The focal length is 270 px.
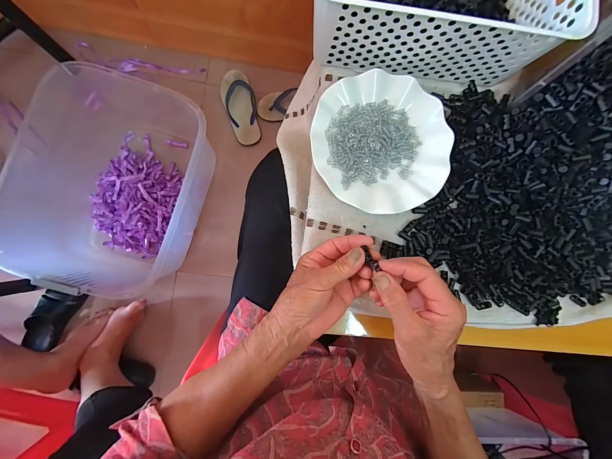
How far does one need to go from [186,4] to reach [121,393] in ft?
2.98

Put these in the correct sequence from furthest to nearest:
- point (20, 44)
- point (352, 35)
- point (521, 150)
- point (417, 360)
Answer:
1. point (20, 44)
2. point (521, 150)
3. point (352, 35)
4. point (417, 360)

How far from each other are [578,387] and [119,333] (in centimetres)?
108.4

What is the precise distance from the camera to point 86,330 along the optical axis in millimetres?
703

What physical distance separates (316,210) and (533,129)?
11.45 inches

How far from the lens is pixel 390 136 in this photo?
0.35m

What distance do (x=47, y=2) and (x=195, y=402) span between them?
3.463 ft

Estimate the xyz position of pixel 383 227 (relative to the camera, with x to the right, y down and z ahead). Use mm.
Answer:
(106, -2, 361)

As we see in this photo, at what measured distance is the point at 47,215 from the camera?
2.361ft

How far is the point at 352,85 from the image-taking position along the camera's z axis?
13.79 inches

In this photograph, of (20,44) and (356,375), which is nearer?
(356,375)

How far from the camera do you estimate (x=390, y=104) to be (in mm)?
363

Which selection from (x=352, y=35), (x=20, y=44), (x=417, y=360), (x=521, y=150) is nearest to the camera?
(x=417, y=360)

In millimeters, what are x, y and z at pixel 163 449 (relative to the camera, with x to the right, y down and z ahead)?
(-136, 210, 254)

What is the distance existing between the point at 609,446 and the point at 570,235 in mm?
517

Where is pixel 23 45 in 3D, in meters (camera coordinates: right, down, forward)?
(-0.828, -0.540, 0.779)

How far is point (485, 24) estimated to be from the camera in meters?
0.27

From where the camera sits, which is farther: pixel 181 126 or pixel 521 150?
pixel 181 126

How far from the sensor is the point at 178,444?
0.26 metres

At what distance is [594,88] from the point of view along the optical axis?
0.984ft

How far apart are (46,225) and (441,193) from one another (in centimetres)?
95.2

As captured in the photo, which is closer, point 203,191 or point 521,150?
point 521,150

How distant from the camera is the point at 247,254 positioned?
1.408 feet
